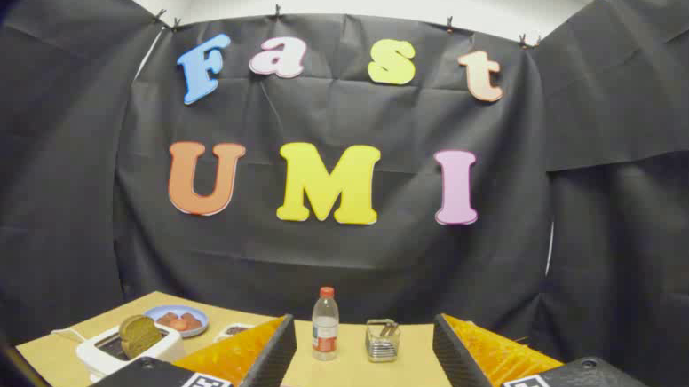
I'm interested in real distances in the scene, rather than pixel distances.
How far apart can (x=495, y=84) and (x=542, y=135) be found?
0.322 metres

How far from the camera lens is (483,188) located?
997mm

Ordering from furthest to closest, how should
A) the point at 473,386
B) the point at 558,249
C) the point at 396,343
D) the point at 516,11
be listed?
the point at 516,11, the point at 558,249, the point at 396,343, the point at 473,386

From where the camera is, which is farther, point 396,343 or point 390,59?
point 390,59

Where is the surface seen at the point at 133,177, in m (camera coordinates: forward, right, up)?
(0.913, -0.856, 0.073)

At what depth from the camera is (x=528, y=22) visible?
3.289 feet

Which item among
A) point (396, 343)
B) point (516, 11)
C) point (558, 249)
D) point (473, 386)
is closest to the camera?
point (473, 386)

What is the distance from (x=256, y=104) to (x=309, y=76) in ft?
0.795

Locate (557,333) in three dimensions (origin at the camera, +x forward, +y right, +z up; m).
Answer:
(0.719, 0.777, -0.617)

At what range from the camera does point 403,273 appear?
0.992 metres

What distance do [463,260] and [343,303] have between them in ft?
1.600

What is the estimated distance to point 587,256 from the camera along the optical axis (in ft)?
2.254

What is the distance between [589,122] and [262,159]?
3.994ft

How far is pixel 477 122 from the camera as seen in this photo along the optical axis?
1.019 metres

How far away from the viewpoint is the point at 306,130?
1.028 m

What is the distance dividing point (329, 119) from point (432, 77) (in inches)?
18.42

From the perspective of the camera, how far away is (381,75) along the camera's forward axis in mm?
1040

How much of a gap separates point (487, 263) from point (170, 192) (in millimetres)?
1264

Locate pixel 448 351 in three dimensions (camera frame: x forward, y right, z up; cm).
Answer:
(10.8, 4.7, -8.6)

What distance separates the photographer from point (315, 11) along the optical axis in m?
1.055

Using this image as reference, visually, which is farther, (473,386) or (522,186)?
(522,186)

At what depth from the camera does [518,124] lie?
38.98 inches

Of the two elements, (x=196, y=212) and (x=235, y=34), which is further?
(x=235, y=34)
